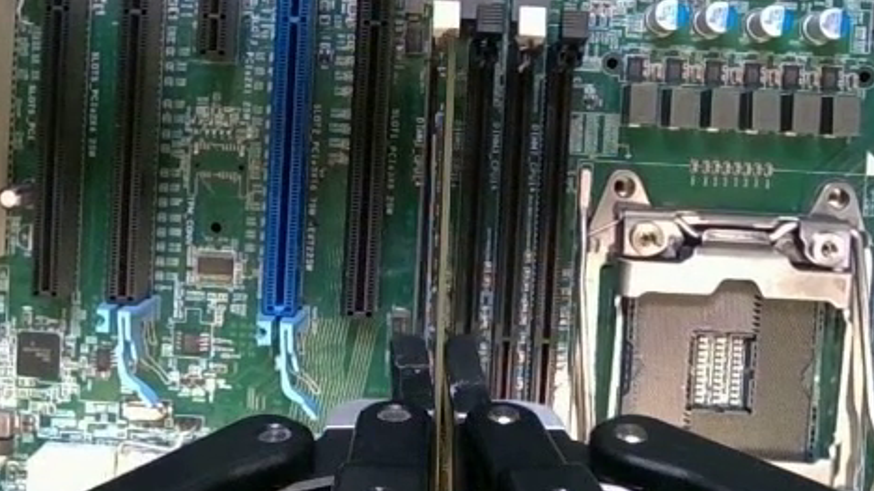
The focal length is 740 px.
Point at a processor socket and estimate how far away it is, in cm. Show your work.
Position in the image: (721, 350)
Edge pixels: (579, 314), (871, 337)
Apparent size = sqrt((871 - 579)^2 + (337 - 314)^2) = 293 px
Physical size ≈ 7.7 cm
Distance from the camera = focal length * physical size / apparent size = 740 * 7.7 / 293 = 19.4 cm
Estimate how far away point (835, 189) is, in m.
0.191
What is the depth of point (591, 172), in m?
0.192
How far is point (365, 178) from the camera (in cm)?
19.1
